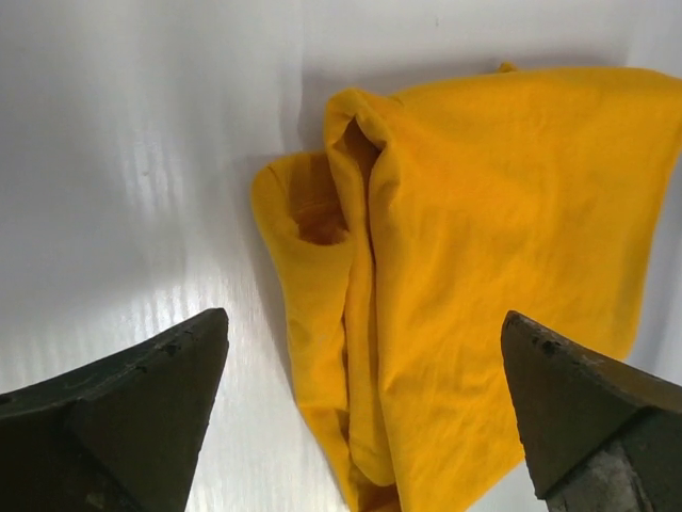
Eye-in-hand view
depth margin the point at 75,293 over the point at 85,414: 0.076 metres
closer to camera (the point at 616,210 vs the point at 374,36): the point at 374,36
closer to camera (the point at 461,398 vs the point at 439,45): the point at 439,45
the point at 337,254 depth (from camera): 0.172 metres
